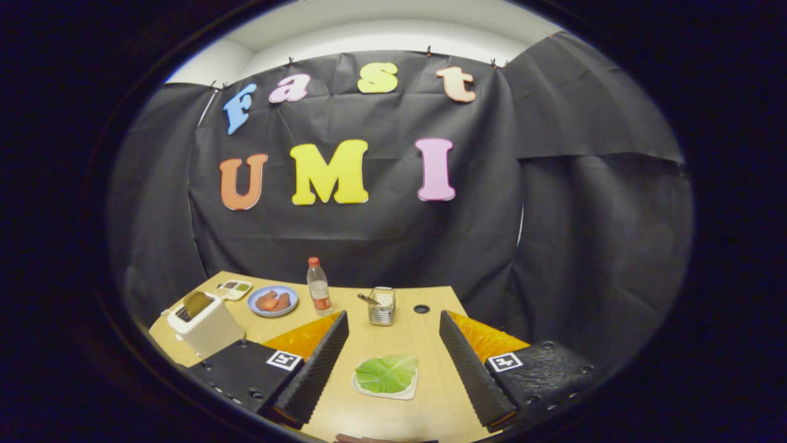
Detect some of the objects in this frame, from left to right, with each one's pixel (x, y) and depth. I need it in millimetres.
1. plastic bottle: [317, 282]; 527 mm
2. yellow letter: [344, 167]; 793 mm
3. glass jar: [382, 314]; 534 mm
4. pink letter: [436, 186]; 821 mm

